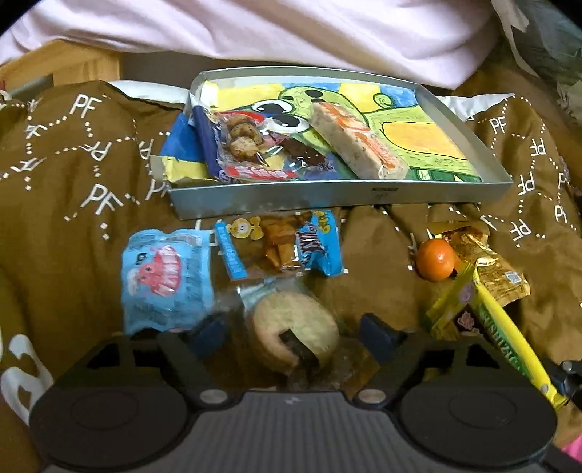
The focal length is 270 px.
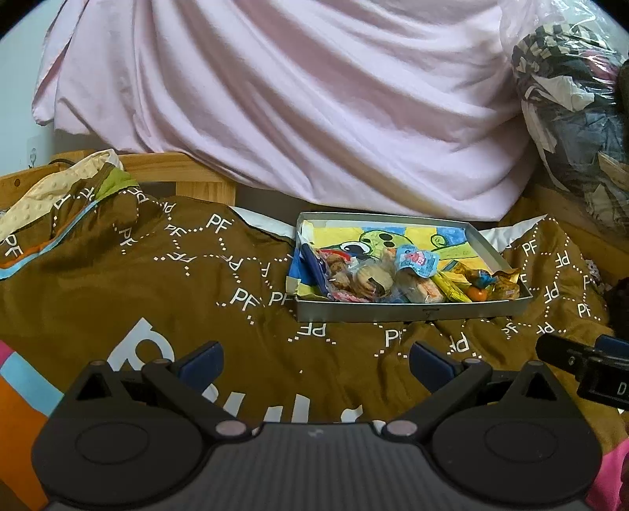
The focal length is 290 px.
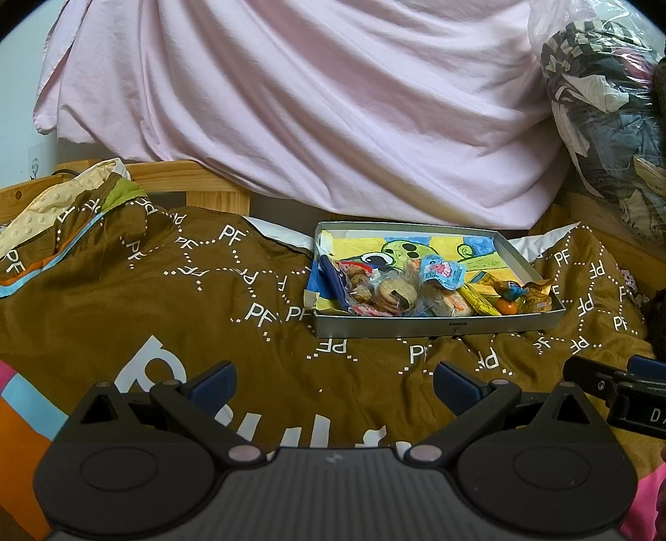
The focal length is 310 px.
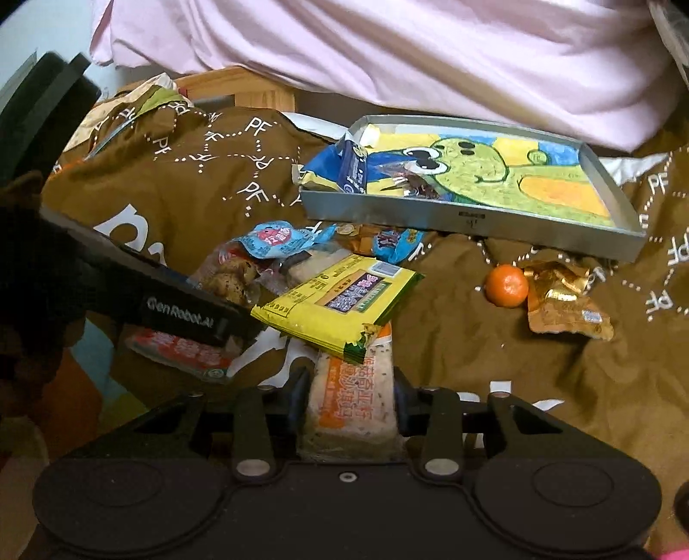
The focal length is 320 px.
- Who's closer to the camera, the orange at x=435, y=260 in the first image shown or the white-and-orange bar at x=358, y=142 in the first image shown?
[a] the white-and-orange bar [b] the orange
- [b] the orange
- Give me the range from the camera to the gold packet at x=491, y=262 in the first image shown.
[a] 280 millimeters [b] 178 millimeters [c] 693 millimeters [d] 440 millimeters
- [b] 178 millimeters
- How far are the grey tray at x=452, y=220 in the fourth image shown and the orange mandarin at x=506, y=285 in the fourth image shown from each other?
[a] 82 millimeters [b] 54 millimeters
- [a] 82 millimeters
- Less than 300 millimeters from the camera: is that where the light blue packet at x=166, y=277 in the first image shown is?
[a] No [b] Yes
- [b] Yes
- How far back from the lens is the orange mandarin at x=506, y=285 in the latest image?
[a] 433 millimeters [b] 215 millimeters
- [b] 215 millimeters
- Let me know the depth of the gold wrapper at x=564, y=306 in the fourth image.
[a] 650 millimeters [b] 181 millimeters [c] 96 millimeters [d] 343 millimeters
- [b] 181 millimeters
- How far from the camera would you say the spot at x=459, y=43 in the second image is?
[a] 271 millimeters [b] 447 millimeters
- [b] 447 millimeters
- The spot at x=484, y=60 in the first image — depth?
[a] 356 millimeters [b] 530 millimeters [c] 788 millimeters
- [a] 356 millimeters
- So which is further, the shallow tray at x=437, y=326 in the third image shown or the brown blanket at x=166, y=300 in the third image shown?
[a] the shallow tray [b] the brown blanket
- [a] the shallow tray
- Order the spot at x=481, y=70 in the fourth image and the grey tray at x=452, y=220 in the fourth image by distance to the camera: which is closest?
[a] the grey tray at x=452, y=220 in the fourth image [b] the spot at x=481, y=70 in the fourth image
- [a] the grey tray at x=452, y=220 in the fourth image
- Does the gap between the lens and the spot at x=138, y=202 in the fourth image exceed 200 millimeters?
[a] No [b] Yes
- [b] Yes
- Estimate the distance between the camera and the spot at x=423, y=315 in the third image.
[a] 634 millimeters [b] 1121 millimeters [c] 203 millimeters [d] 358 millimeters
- [d] 358 millimeters
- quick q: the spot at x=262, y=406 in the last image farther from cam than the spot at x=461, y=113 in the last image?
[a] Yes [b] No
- [b] No
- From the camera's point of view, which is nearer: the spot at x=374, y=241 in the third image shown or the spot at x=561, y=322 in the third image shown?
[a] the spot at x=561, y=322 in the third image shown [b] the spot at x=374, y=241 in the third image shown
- [a] the spot at x=561, y=322 in the third image shown
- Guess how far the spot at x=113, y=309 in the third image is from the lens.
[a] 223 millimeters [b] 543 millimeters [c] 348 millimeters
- [a] 223 millimeters
